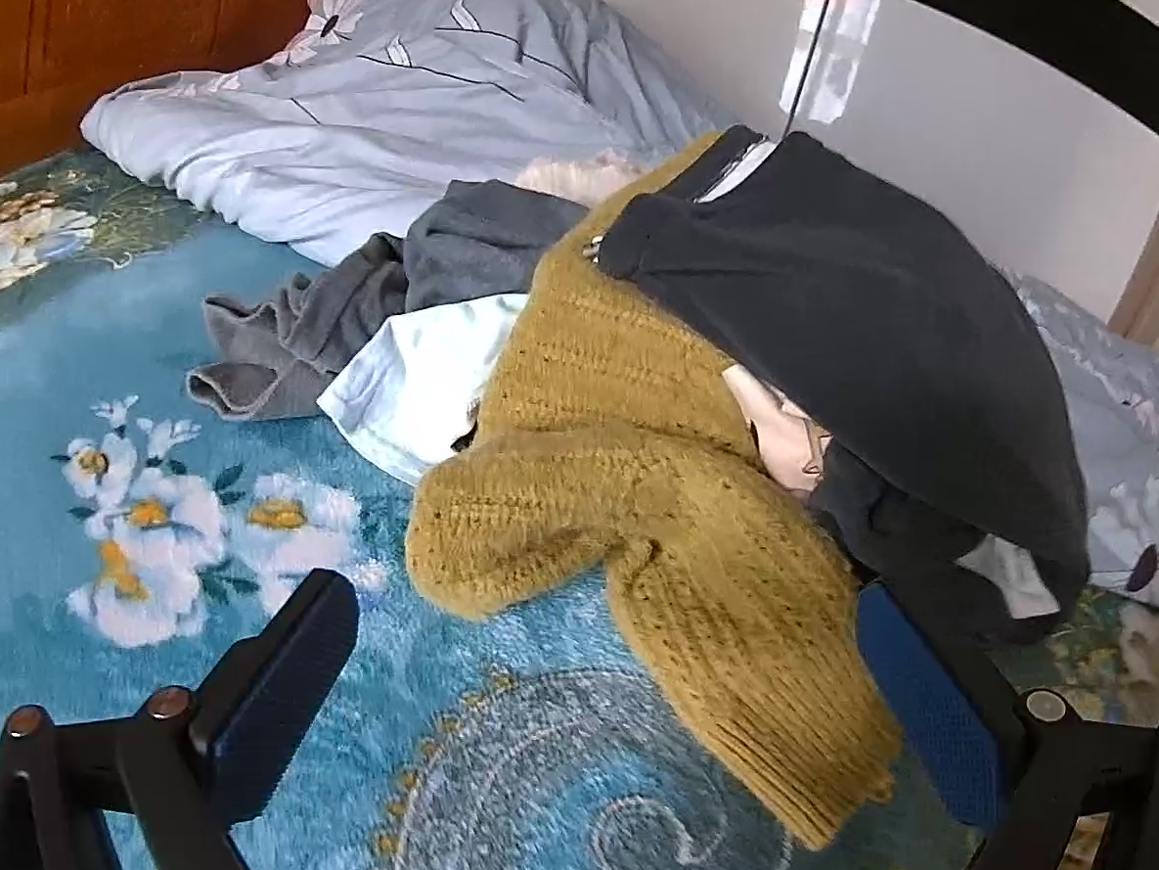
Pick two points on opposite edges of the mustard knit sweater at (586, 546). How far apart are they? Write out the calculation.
Real size: about 14.5 cm
Edge pixels: (429, 597), (779, 486)
Size in the image = sqrt((779 - 429)^2 + (597 - 486)^2) = 367 px
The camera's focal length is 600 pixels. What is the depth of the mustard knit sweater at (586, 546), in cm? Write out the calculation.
Depth = focal length * real size / size in the image = 600 * 14.5 / 367 = 23.7 cm
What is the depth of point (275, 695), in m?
0.07
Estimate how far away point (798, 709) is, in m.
0.20
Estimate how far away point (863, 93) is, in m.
1.20
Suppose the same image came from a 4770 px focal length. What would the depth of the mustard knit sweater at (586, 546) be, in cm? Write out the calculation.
Depth = focal length * real size / size in the image = 4770 * 14.5 / 367 = 188.5 cm
